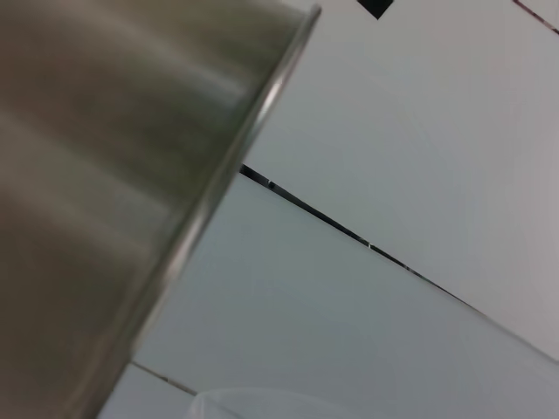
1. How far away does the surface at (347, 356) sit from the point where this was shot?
68.8 centimeters
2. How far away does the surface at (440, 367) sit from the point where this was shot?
76.9 centimeters
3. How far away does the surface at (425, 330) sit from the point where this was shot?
82.2 centimeters
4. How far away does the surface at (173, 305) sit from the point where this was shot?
60.4 centimeters
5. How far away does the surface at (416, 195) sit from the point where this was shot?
87.9 centimeters
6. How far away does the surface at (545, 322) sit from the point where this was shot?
93.9 centimeters
